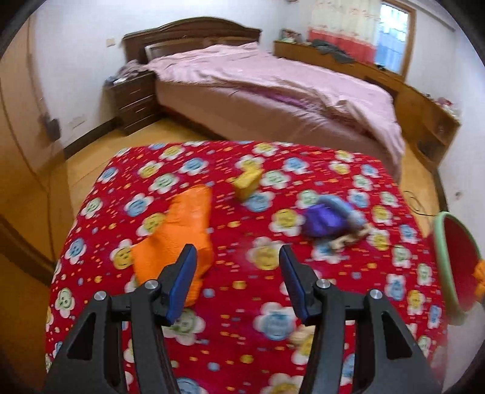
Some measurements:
Is the small yellow block at (246, 184) too wide for a 7 centimeters grip?
Answer: no
To reach the small yellow block at (246, 184), which is stationary, would the cloth at (241, 337) move closer to the camera or farther from the camera?
Answer: farther
In the picture, does the path from the cloth at (241, 337) to the small yellow block at (246, 184) go down or up?
Answer: up
